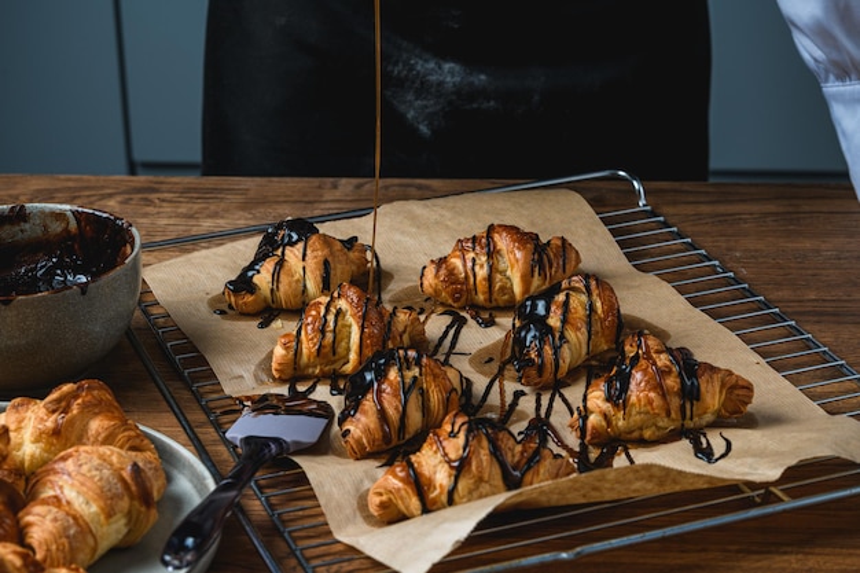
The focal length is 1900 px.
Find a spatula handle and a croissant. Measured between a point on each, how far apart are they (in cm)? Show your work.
Spatula handle: pixel (217, 506), depth ≈ 103.4 cm
Croissant: pixel (463, 469), depth ≈ 110.9 cm
Gap across the image ≈ 13.6 cm
Depth gap = 110.9 − 103.4 = 7.5 cm
Straight-line distance = √(gap across the image² + depth gap²) = √(13.6² + 7.5²) = 15.5 cm
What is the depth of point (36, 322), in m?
1.199
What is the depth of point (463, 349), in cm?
133.5
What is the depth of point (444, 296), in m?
1.387
